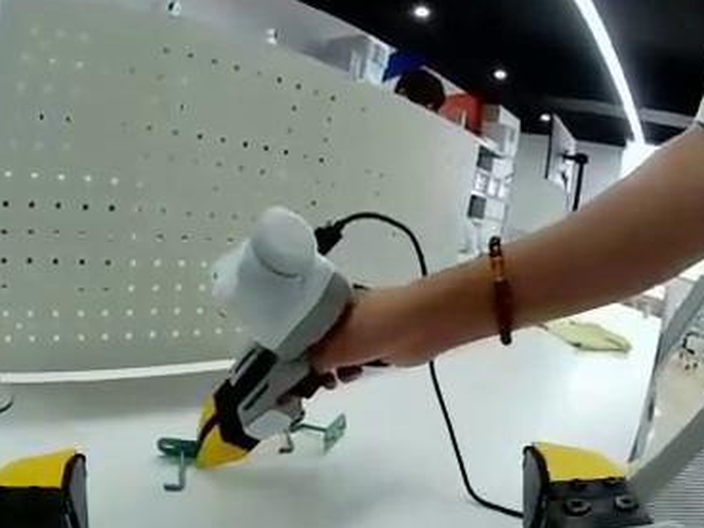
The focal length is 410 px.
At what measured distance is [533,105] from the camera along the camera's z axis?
495.5 cm

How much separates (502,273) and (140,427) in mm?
311

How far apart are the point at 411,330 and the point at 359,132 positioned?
1.079 feet

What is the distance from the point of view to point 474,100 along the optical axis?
189.10 inches

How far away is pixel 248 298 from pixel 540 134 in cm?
597.2

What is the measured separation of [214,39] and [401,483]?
1.477 feet

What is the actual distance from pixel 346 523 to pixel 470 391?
1.033ft

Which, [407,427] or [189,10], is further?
[189,10]

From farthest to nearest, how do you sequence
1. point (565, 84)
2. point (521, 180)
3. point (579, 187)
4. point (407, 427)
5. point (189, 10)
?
point (521, 180)
point (565, 84)
point (189, 10)
point (579, 187)
point (407, 427)

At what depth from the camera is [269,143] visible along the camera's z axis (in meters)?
0.413

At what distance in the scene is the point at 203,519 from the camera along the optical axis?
0.221 m

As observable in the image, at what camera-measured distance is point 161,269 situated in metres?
0.367

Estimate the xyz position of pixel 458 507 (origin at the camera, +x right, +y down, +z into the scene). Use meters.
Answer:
(0.096, 0.203, 0.286)

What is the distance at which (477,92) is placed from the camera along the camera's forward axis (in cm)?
479.7

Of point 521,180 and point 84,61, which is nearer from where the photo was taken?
point 84,61

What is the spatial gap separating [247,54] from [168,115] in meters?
0.106

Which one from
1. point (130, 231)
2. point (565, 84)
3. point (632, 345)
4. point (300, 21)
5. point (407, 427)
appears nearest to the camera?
point (130, 231)

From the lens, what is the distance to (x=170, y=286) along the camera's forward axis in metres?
0.380

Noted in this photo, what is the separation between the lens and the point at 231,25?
8.480 ft

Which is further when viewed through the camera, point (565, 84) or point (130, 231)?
point (565, 84)

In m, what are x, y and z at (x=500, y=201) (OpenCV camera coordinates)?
(1.911, -0.790, 4.861)

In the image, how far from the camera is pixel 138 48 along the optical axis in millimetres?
291

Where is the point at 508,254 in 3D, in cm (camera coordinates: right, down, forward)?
(9.3, -0.6, 22.6)
